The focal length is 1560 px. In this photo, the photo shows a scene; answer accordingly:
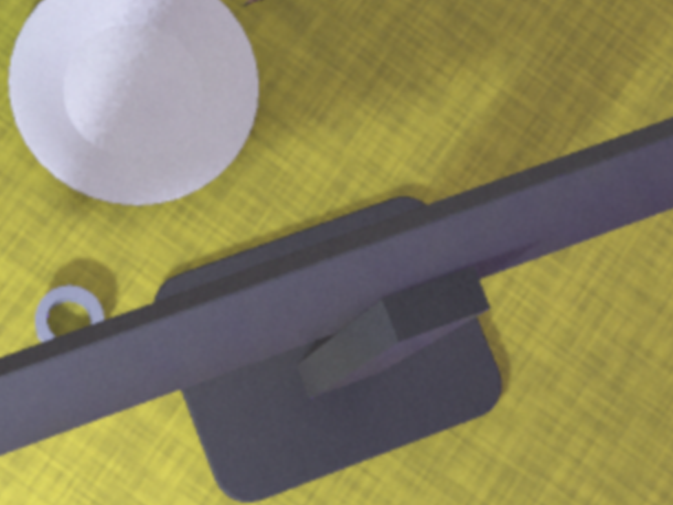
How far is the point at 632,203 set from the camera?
88.1 centimetres

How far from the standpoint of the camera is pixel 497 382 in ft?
3.713

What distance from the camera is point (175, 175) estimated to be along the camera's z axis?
1113 mm

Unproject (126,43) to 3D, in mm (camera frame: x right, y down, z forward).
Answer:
(-153, -153, 1136)

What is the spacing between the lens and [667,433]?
45.63 inches

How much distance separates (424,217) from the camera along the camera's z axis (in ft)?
2.041

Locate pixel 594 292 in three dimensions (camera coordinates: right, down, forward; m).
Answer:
(0.188, 0.029, 1.171)

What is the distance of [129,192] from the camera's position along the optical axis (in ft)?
3.607

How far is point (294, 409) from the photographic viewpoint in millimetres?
1099

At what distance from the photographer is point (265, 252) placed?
1.118 m
